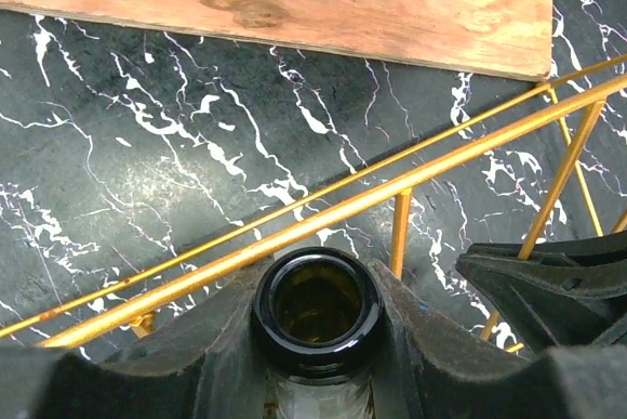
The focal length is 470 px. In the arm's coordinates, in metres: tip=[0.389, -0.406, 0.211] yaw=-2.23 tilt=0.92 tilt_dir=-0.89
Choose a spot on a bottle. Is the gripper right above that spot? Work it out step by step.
Bottle: pixel (318, 314)
Spot straight below the gripper: (317, 267)
Offset right in the picture ≈ -0.004 m
Offset up in the picture ≈ -0.012 m
Picture right, in the arm's axes = (cos(yaw), sin(yaw)) = (cos(-2.23), sin(-2.23)) = (-0.612, -0.790)
Picture up, in the arm's axes = (-sin(yaw), cos(yaw)) = (0.790, -0.612)
Move = offset right * picture right + offset up * picture up = -0.004 * (-0.612, -0.790) + (-0.012) * (0.790, -0.612) = (-0.007, 0.011) m
Target = tip + move = (0.389, -0.406) + (-0.007, 0.011) = (0.382, -0.395) m
Distance to move = sqrt((-0.007)^2 + 0.011^2) = 0.013 m
Lined up (within 0.02 m)? 0.013 < 0.02, so yes
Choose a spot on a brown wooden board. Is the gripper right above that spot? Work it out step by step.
Brown wooden board: pixel (449, 5)
Spot straight below the gripper: (317, 267)
Offset right in the picture ≈ 0.159 m
Offset up in the picture ≈ 0.183 m
Picture right, in the arm's axes = (cos(yaw), sin(yaw)) = (cos(-2.23), sin(-2.23)) = (-0.612, -0.790)
Picture up, in the arm's axes = (-sin(yaw), cos(yaw)) = (0.790, -0.612)
Move = offset right * picture right + offset up * picture up = 0.159 * (-0.612, -0.790) + 0.183 * (0.790, -0.612) = (0.047, -0.238) m
Target = tip + move = (0.389, -0.406) + (0.047, -0.238) = (0.436, -0.644) m
Distance to move = sqrt(0.047^2 + (-0.238)^2) = 0.243 m
Lined up (within 0.02 m)? 0.243 >= 0.02, so no
